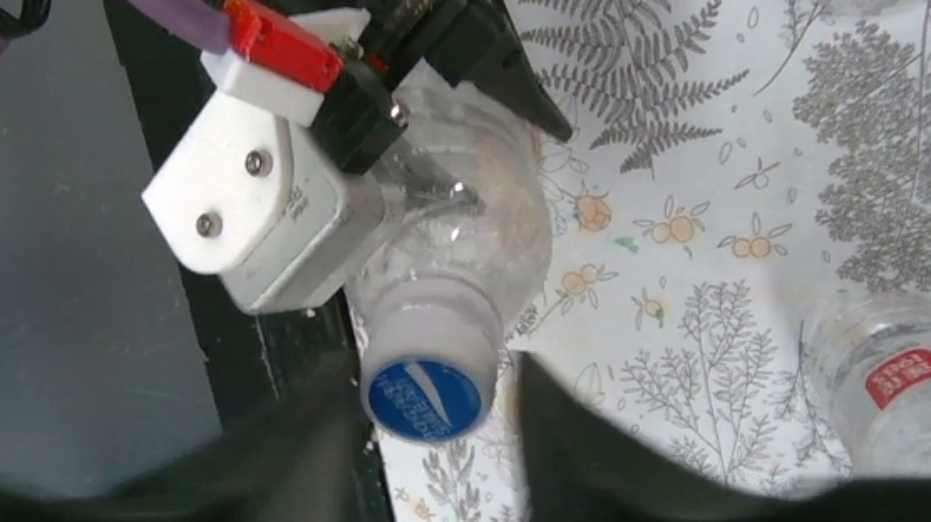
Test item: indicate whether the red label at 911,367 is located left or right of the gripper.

Right, I think.

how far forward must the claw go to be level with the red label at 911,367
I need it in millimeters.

About 38 mm along the axis.

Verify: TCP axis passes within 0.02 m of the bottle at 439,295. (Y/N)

Y

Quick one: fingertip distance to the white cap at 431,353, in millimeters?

I'd put it at 14 mm.

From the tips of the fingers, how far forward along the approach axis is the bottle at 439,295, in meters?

About 0.013 m.

